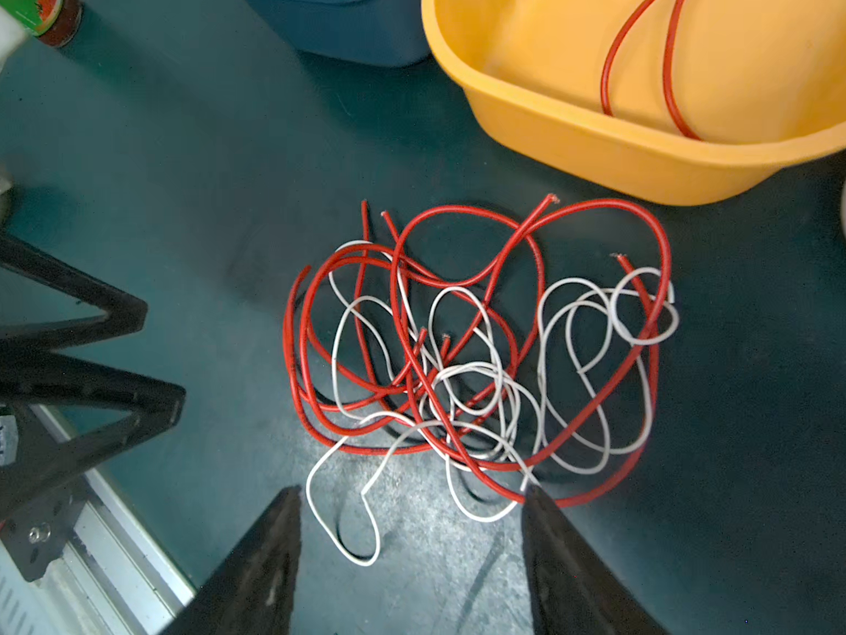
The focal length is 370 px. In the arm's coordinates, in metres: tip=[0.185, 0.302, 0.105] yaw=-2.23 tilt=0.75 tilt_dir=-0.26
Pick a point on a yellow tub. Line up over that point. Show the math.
Yellow tub: pixel (796, 54)
Spot straight below the gripper: (464, 456)
Error right in the picture ≈ 0.151 m
Error up in the picture ≈ 0.165 m
Picture right, in the arm's axes = (cos(yaw), sin(yaw)) = (cos(-2.23), sin(-2.23)) = (-0.612, -0.790)
Picture up, in the arm's axes = (-sin(yaw), cos(yaw)) = (0.790, -0.612)
Move = error right · picture right + error up · picture up = 0.151 · (-0.612, -0.790) + 0.165 · (0.790, -0.612) = (0.038, -0.220) m
Target = tip + move = (0.185, 0.302) + (0.038, -0.220) = (0.223, 0.082) m
Length of the move = √(0.038² + (-0.220)²) = 0.223 m
Lined up before moving (within 0.02 m)? 0.223 ≥ 0.02, so no
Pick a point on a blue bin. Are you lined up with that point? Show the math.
Blue bin: pixel (343, 17)
Spot straight below the gripper: (464, 456)
Error right in the picture ≈ -0.050 m
Error up in the picture ≈ 0.204 m
Picture right, in the arm's axes = (cos(yaw), sin(yaw)) = (cos(-2.23), sin(-2.23)) = (-0.612, -0.790)
Picture up, in the arm's axes = (-sin(yaw), cos(yaw)) = (0.790, -0.612)
Move = error right · picture right + error up · picture up = -0.050 · (-0.612, -0.790) + 0.204 · (0.790, -0.612) = (0.192, -0.085) m
Target = tip + move = (0.185, 0.302) + (0.192, -0.085) = (0.377, 0.217) m
Length of the move = √(0.192² + (-0.085)²) = 0.210 m
Lined up (within 0.02 m)? 0.210 ≥ 0.02, so no
